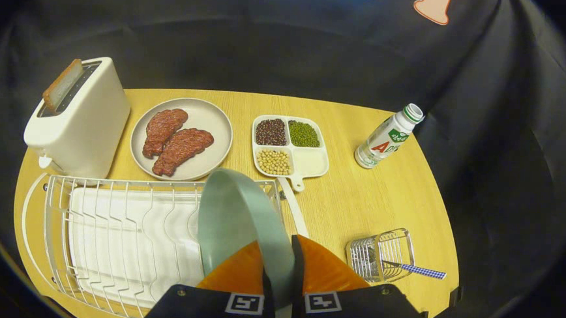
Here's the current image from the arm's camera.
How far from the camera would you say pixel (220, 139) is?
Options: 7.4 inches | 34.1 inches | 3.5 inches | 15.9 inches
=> 15.9 inches
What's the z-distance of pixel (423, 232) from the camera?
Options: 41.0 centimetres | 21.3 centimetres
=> 41.0 centimetres
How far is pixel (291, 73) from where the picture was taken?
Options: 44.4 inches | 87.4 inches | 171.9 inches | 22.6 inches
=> 22.6 inches
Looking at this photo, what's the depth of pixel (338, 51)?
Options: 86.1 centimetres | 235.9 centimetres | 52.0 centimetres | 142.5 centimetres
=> 52.0 centimetres
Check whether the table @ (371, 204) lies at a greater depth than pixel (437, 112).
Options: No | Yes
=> No
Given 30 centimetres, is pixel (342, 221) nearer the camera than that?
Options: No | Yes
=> No
